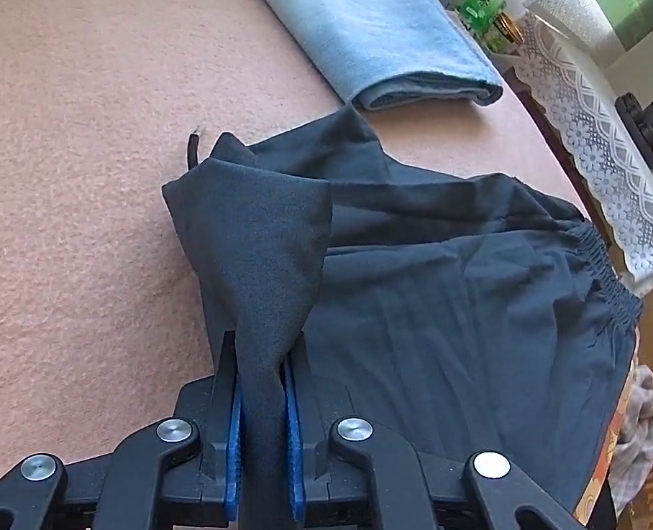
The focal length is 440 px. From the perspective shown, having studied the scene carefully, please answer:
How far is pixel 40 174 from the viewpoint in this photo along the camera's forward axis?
147 millimetres

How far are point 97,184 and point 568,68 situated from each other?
1.060 m

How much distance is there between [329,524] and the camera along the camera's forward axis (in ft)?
0.236

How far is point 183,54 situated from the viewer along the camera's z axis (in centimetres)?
21.9

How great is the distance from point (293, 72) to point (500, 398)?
240 millimetres

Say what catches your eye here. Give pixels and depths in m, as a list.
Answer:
- dark pants (452, 307): 0.233 m

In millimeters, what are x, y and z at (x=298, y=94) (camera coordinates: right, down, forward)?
(-16, -107, 262)

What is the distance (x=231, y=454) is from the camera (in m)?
0.077

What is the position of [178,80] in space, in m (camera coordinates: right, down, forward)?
(-0.077, -0.097, 0.209)

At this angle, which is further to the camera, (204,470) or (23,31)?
(23,31)

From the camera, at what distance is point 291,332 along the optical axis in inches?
4.29

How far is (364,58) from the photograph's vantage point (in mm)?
270

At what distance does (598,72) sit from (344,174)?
1500 mm

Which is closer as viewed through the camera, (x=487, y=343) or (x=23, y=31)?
(x=23, y=31)

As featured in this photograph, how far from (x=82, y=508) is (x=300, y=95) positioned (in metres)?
0.252

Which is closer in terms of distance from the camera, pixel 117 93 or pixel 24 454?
pixel 24 454

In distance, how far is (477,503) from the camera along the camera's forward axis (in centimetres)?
6.4

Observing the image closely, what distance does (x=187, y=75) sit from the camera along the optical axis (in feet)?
0.702
